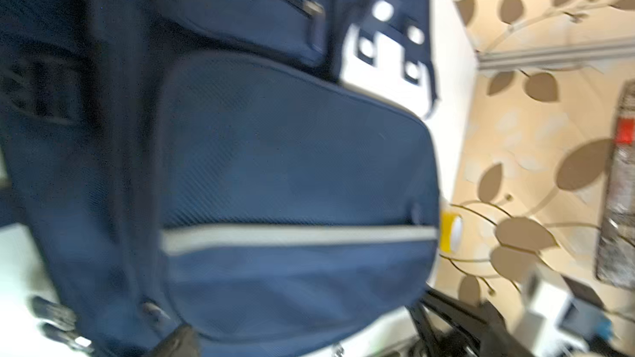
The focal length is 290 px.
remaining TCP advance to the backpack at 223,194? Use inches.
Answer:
Approx. 3.1 inches
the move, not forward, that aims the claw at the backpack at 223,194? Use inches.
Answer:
Left: 2.6 inches, then up: 0.2 inches
